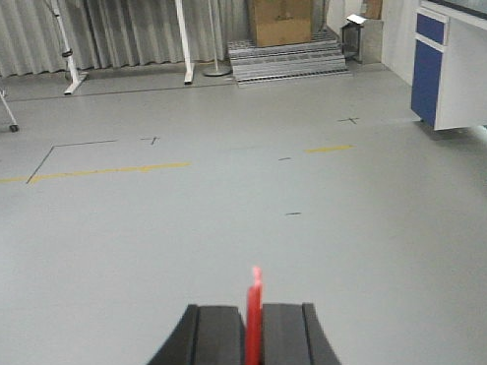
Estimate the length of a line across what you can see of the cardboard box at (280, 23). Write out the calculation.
True size ≈ 51.6 cm
Edge pixels: (250, 23), (311, 23)
Size in pixels = 311 - 250 = 61 px
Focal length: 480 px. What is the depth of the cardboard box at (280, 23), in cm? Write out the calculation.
Depth = focal length × true size / size in pixels = 480 × 51.6 / 61 = 406.0 cm
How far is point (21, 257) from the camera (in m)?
2.011
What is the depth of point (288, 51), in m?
4.148
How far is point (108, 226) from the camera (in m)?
2.163
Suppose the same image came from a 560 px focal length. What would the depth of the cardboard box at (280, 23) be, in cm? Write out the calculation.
Depth = focal length × true size / size in pixels = 560 × 51.6 / 61 = 473.7 cm
